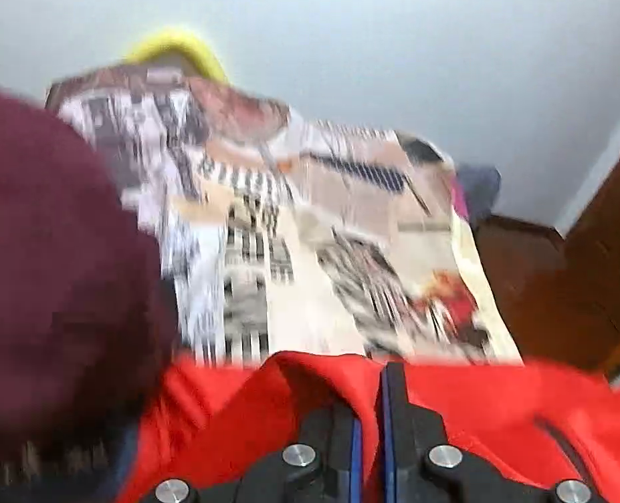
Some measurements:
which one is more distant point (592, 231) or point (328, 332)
Point (592, 231)

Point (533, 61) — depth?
About 4.4 feet

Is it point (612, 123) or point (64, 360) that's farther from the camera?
Point (612, 123)

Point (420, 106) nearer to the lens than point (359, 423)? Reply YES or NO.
NO

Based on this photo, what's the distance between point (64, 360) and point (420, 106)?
About 4.9 feet

